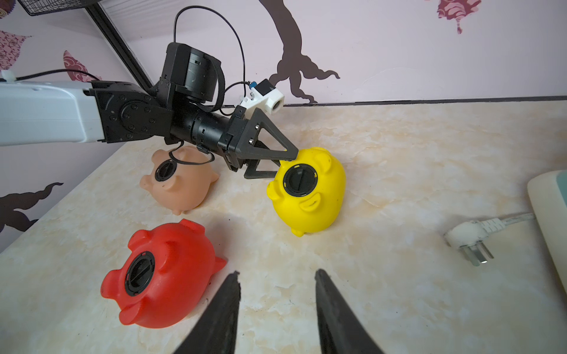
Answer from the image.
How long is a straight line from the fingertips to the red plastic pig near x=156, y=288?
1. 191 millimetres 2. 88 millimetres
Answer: 1. 191 millimetres
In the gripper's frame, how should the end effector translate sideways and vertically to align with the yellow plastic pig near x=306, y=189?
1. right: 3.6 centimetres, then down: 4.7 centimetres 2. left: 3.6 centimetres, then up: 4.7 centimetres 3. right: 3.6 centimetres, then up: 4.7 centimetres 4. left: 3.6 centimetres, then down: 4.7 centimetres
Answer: 1. right: 3.6 centimetres, then down: 4.7 centimetres
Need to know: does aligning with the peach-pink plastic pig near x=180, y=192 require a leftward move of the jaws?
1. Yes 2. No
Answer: 1. Yes
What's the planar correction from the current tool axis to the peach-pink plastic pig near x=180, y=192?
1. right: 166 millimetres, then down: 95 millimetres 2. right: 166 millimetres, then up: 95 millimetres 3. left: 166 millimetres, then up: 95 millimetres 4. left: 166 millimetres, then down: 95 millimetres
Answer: 4. left: 166 millimetres, then down: 95 millimetres
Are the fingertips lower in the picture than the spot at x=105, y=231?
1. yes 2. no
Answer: 1. yes
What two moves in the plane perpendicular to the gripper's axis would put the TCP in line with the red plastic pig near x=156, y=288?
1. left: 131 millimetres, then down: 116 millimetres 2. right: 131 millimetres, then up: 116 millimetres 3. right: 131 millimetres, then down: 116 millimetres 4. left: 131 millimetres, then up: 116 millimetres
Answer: 1. left: 131 millimetres, then down: 116 millimetres
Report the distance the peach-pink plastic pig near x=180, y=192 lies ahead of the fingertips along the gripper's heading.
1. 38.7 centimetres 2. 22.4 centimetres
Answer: 2. 22.4 centimetres
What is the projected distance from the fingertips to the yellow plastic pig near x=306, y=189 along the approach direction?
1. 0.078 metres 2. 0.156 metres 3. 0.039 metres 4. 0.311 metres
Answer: 2. 0.156 metres
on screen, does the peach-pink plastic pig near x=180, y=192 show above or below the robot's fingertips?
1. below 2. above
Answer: 2. above
